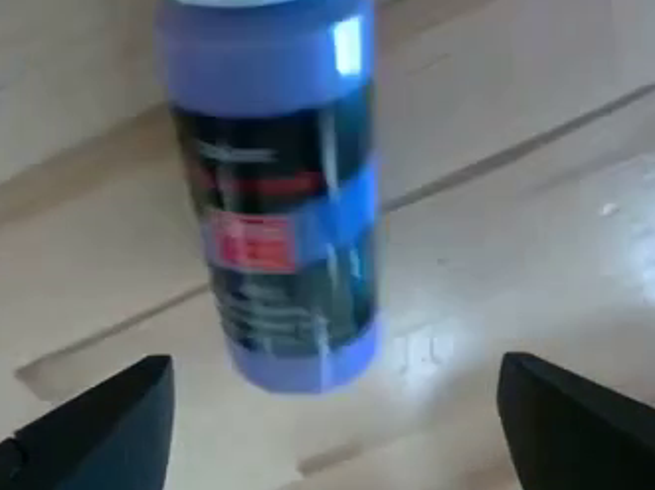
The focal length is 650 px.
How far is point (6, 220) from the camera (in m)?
0.134
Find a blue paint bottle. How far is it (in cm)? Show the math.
Location: (266, 186)
Endpoints: (185, 162), (372, 152)
Apparent span = sqrt((372 - 185)**2 + (162 - 152)**2) = 187 px
Real span ~ 3.1 cm
Depth = focal length * real span / apparent span = 650 * 3.1 / 187 = 10.8 cm
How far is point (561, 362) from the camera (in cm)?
19.8
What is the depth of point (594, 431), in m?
0.082
